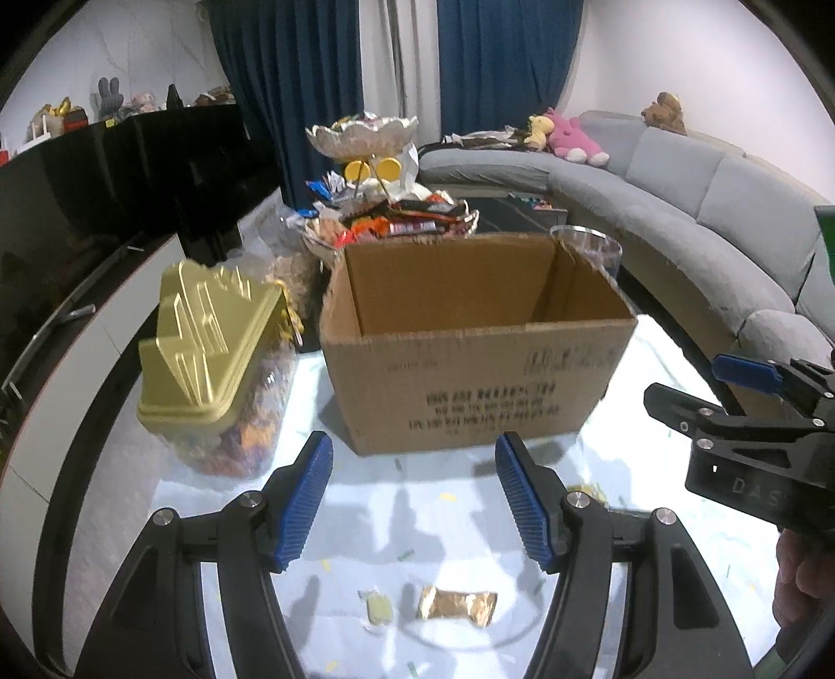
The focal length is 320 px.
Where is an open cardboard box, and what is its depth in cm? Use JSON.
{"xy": [470, 387], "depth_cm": 22.9}
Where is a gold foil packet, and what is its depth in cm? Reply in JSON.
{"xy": [458, 607], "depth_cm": 18.4}
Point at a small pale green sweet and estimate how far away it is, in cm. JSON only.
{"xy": [378, 609], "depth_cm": 18.5}
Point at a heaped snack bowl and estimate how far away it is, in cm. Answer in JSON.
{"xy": [392, 220], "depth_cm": 44.1}
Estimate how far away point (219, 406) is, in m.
0.22
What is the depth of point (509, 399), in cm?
24.3
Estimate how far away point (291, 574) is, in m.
0.21
